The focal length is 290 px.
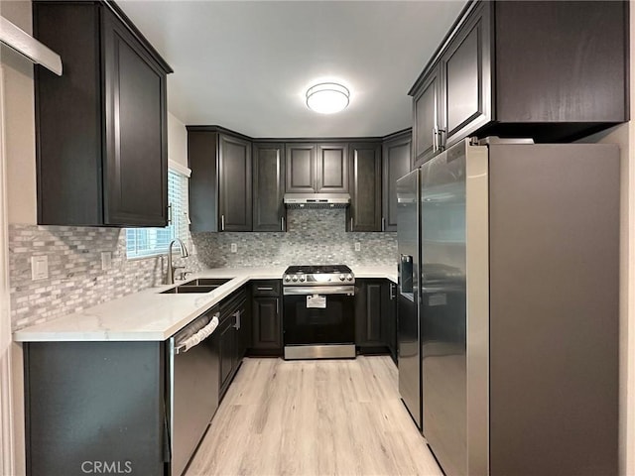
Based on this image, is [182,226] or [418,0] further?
[182,226]

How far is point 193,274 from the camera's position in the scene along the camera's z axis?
311 cm

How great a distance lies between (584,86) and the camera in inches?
51.3

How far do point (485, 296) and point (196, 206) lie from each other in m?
2.83

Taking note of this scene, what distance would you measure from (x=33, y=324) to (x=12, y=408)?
1.13 feet

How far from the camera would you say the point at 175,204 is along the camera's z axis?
9.55 ft

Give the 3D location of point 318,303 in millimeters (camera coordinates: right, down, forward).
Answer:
(16, 691, 3043)

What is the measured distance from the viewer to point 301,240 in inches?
148

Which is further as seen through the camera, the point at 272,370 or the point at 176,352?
the point at 272,370

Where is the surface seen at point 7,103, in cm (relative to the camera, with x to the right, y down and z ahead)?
(-135, -58, 126)

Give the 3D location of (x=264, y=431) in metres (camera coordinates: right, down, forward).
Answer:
(-0.36, 1.31, 1.96)

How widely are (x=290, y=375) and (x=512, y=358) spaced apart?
2.01 meters

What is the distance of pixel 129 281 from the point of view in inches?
80.7

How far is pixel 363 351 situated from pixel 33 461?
8.60ft

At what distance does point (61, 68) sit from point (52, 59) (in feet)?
0.16

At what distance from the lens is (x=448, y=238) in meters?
1.44

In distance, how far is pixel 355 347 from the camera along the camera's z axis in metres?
3.13

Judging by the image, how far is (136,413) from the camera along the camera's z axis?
4.33 ft

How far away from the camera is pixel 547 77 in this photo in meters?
1.30

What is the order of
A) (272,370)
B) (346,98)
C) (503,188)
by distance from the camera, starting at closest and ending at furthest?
(503,188) < (346,98) < (272,370)

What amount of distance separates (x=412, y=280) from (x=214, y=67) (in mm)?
1963

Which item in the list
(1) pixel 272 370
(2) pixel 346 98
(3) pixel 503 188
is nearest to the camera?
(3) pixel 503 188
